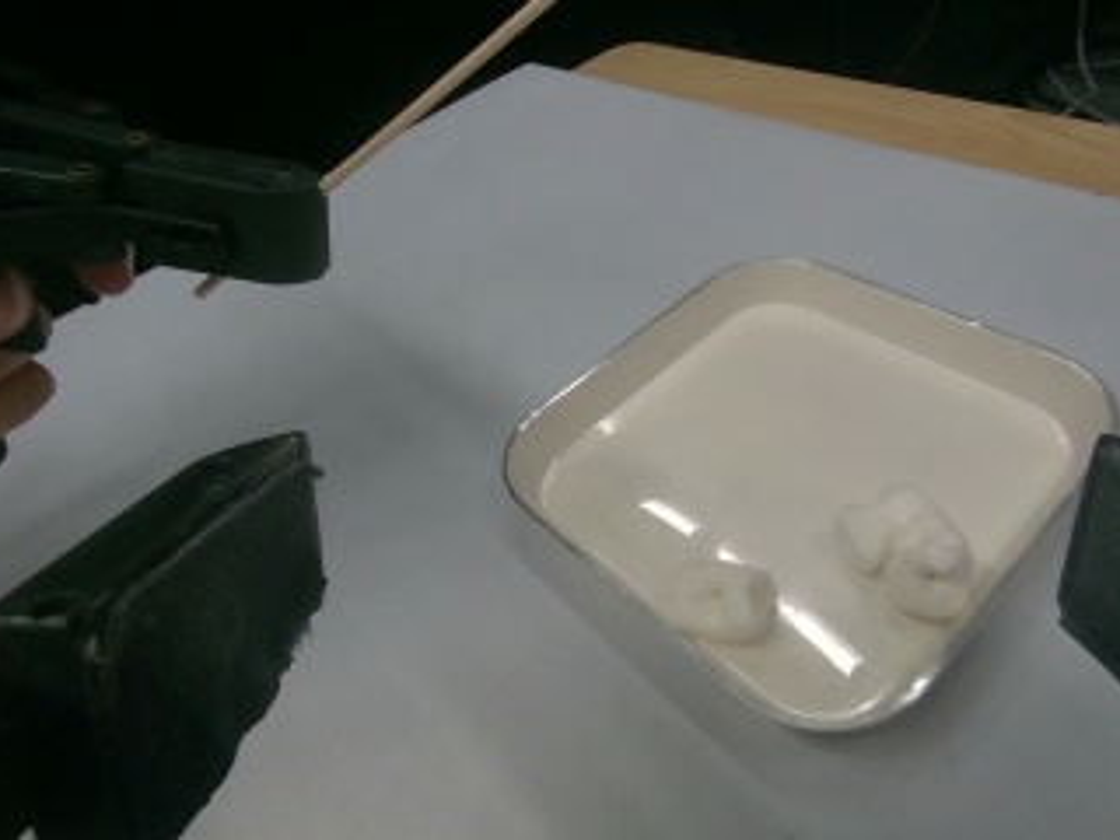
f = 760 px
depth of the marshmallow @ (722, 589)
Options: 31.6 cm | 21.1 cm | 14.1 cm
21.1 cm
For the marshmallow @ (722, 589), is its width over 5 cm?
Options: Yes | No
No
